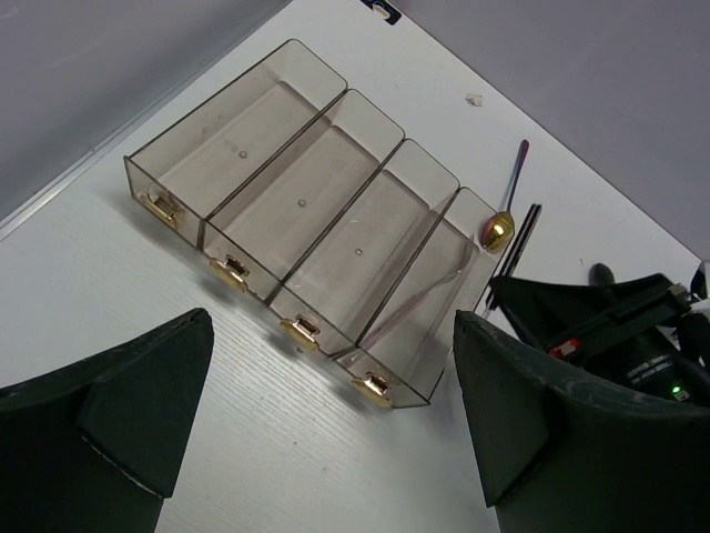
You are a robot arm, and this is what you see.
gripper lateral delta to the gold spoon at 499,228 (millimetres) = 181 right
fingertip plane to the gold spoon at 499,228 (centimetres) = 27.8
